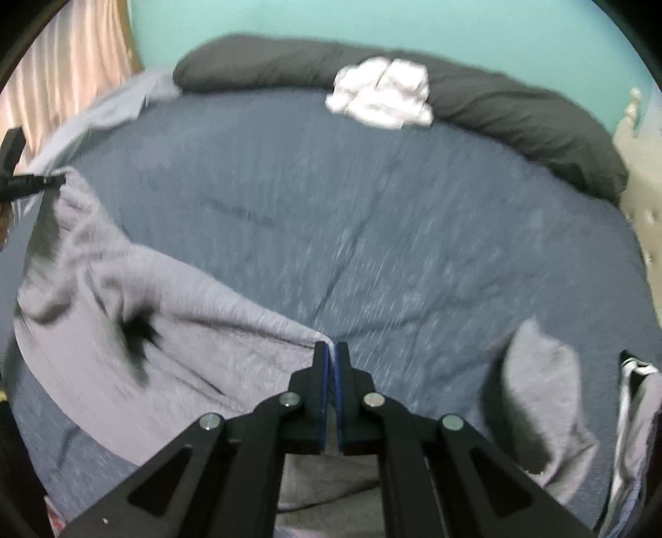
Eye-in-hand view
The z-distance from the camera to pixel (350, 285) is 269 millimeters.
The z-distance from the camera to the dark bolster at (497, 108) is 478 millimeters.
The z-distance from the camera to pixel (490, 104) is 482 millimeters.
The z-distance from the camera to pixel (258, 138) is 454 millimeters.
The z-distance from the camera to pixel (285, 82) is 639 millimeters.
